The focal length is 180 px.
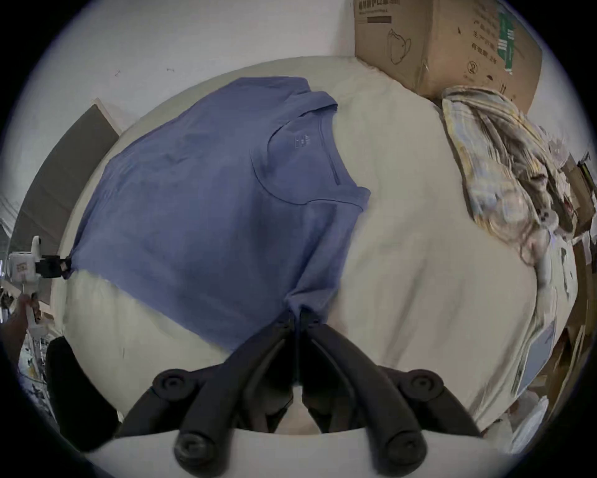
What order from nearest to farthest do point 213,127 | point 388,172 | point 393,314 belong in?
1. point 393,314
2. point 388,172
3. point 213,127

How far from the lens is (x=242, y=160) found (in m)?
0.17

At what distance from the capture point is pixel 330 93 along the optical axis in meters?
0.25

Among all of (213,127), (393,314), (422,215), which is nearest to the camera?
(393,314)

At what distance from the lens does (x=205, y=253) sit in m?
0.14

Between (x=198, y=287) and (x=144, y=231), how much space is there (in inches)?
4.48

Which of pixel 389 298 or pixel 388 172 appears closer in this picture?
pixel 389 298

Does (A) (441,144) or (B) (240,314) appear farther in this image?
(A) (441,144)

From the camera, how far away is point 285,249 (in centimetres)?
13.4

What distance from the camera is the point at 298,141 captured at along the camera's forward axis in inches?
7.05

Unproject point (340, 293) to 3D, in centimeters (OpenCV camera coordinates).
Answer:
(2.9, 3.7, 11.6)

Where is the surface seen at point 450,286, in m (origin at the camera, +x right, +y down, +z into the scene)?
(0.122, 0.038, 0.104)

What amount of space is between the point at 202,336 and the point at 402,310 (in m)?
0.15

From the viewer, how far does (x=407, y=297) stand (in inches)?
4.23

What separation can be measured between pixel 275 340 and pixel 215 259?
91mm

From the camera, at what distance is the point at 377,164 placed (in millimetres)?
161

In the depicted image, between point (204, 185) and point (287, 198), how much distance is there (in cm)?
9.7

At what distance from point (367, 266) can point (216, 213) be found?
13.8 cm

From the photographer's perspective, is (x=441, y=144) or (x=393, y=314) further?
(x=441, y=144)

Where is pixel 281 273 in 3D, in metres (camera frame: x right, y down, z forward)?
(-0.012, 0.025, 0.127)

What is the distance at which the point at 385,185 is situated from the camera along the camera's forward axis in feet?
0.49

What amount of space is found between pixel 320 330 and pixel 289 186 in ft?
0.40

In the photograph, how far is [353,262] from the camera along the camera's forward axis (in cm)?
12.4
